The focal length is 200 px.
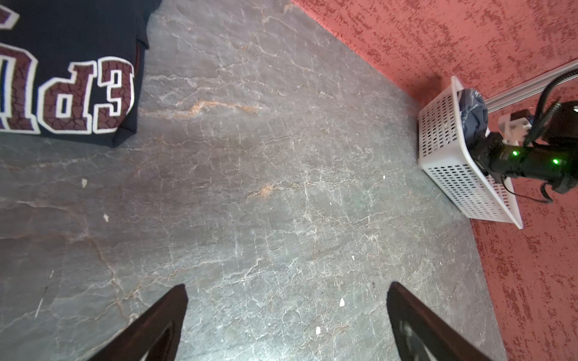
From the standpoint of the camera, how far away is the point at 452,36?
1.531 ft

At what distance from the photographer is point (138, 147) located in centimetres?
17.9

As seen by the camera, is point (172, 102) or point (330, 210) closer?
point (172, 102)

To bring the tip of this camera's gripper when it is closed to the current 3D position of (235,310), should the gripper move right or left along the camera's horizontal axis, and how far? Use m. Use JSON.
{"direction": "left", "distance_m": 0.048}

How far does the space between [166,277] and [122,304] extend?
3.0 centimetres

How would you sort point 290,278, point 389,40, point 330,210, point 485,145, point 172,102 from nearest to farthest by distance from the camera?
1. point 172,102
2. point 290,278
3. point 330,210
4. point 485,145
5. point 389,40

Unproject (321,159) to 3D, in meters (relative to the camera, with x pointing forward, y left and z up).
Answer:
(0.314, -0.054, 0.029)

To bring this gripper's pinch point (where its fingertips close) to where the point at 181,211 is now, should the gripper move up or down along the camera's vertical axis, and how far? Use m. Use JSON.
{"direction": "up", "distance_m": 0.023}

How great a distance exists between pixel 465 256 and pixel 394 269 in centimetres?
34.8

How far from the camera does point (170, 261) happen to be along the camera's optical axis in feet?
0.561

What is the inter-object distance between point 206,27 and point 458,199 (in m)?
0.683

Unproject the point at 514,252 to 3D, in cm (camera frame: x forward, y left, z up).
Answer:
(58.1, -65.4, -19.8)

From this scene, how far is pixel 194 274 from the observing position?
7.01 inches

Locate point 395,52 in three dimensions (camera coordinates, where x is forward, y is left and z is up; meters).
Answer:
(0.505, -0.270, 0.296)

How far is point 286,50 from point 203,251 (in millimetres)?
306

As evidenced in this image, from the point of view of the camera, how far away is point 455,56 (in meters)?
0.513

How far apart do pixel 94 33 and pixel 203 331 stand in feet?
0.795

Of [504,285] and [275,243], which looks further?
[504,285]

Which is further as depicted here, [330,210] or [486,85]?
[486,85]

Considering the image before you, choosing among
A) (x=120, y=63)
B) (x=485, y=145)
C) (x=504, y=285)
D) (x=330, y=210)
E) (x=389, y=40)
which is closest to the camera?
(x=120, y=63)

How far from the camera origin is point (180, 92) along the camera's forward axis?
0.700ft

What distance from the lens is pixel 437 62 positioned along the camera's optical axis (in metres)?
0.530

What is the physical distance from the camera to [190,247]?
0.182 metres

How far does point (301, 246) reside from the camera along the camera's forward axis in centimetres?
25.0

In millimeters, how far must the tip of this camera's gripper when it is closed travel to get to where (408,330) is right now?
51

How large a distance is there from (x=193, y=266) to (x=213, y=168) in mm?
90

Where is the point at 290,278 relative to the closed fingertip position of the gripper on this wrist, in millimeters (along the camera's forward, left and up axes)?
(137, -5, -55)
